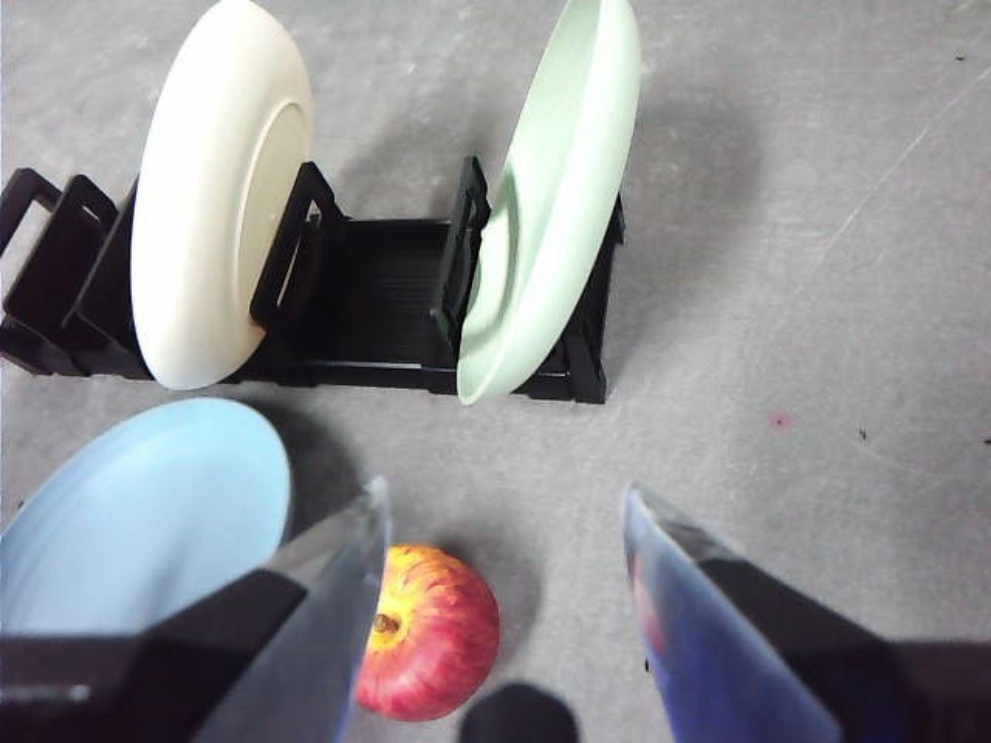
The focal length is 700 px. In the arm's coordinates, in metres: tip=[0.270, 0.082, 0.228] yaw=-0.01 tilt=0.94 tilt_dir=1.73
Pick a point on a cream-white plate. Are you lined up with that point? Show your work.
Cream-white plate: at (219, 203)
Spot straight below the gripper: (607, 674)
Offset right in the image: about -0.136 m
Offset up in the image: about 0.160 m
Image right, in the arm's axes = (cos(yaw), sin(yaw)) = (cos(-0.01), sin(-0.01)) = (1.000, -0.010)
Image up, in the arm's axes = (-sin(yaw), cos(yaw)) = (0.010, 1.000)
Move = offset right * image right + offset up * image up = -0.136 * (1.000, -0.010) + 0.160 * (0.010, 1.000) = (-0.134, 0.161) m
New position = tip + move = (0.270, 0.082) + (-0.134, 0.161) = (0.136, 0.243) m
Length of the move = sqrt((-0.134)^2 + 0.161^2) = 0.209 m
Lined up (within 0.02 m)? 0.209 >= 0.02, so no
